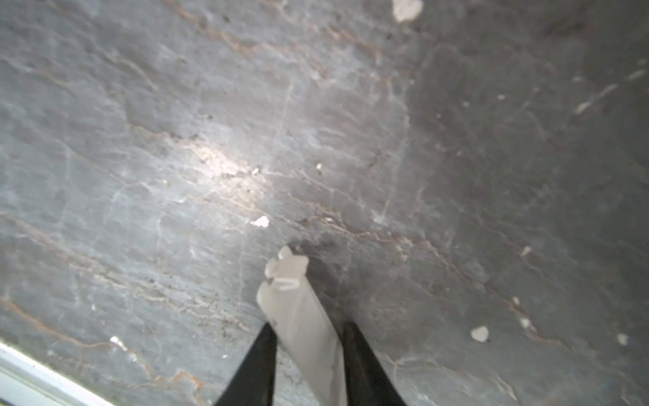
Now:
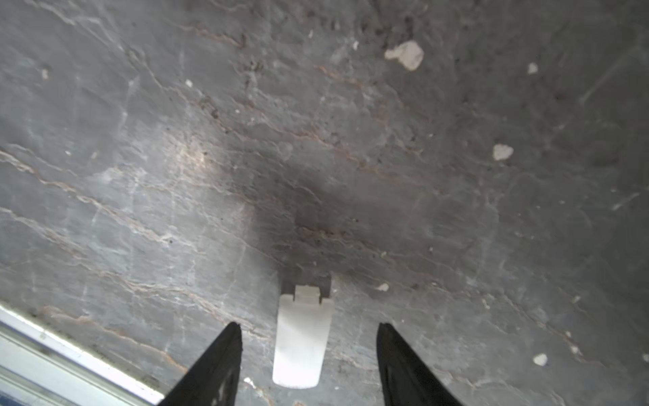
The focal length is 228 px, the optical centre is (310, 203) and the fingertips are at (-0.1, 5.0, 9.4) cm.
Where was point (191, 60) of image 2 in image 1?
out of view
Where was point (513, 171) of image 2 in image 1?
[425, 41]
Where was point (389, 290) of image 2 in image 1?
[270, 226]
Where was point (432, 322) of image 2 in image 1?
[333, 274]
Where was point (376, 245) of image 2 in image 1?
[243, 159]
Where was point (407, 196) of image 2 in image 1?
[277, 78]
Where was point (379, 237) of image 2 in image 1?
[244, 145]
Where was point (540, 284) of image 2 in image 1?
[474, 226]
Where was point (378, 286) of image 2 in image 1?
[255, 220]
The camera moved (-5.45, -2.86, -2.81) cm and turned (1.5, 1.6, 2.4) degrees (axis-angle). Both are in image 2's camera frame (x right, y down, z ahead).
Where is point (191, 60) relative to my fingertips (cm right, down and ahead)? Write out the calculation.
Match in image 1: out of view, so can't triangulate
Depth ≈ 8.1 cm
Right of the camera ≈ -4.2 cm
Down from the camera ≈ -4.8 cm
Offset = (right, down, depth) − fingertips = (-4.2, -4.8, 8.1) − (-0.1, 5.0, 9.4) = (-4.1, -9.8, -1.3) cm
Between the fingers? no
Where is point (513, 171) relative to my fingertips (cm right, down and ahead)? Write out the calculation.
Match in image 1: (425, 41)
Lens distortion: small
With the camera's turn undone = (425, 41) rotated by (-1.5, -1.6, -2.4) degrees = (409, 47)
Shift in y = 47 − 171 = -124 px
Pixels from centre = 47 − 203 = -156 px
Depth = (focal length × move down − pixels from centre × move ahead) / shift = (228 × (-2.86) − (-156) × (-2.81)) / (-124) = (-652.08 − 438.36) / (-124) = -1090.44 / (-124) = 8.8 cm
Right of the camera = (x − centre x) × depth / focal length = (513 − 310) × 8.8 / 228 = 7.8 cm
Down from the camera = (y − centre y) × depth / focal length = (171 − 203) × 8.8 / 228 = -1.2 cm
Offset = (right, down, depth) − fingertips = (7.8, -1.2, 8.8) − (-0.1, 5.0, 9.4) = (7.9, -6.2, -0.6) cm
Between the fingers? no
